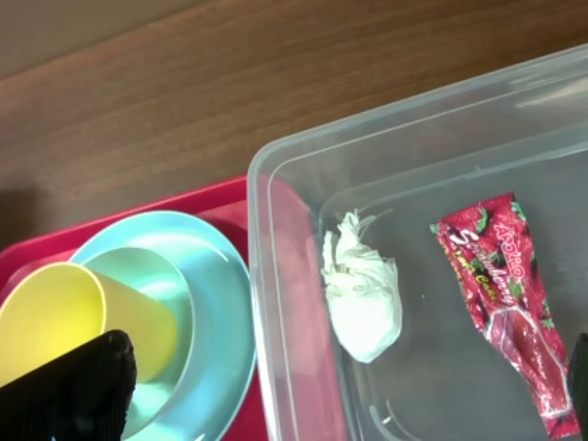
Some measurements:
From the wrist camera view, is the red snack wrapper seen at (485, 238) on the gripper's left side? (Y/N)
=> N
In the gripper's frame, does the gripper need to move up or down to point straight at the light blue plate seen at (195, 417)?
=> down
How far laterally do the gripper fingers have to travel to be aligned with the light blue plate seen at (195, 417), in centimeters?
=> 10 left
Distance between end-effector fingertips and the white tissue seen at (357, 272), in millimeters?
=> 181
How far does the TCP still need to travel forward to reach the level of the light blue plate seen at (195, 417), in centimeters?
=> 13
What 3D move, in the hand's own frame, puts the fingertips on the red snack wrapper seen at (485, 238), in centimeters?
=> 8 right, 8 down, 17 forward
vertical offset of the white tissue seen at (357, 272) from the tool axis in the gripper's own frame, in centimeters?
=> 9 down
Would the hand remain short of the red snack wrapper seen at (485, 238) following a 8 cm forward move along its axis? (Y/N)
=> Y
